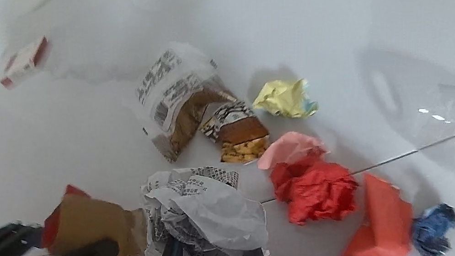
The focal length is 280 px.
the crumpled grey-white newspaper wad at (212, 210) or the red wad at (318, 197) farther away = the red wad
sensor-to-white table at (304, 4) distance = 30 centimetres
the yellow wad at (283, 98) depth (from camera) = 24 centimetres
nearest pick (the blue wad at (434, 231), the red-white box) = the blue wad
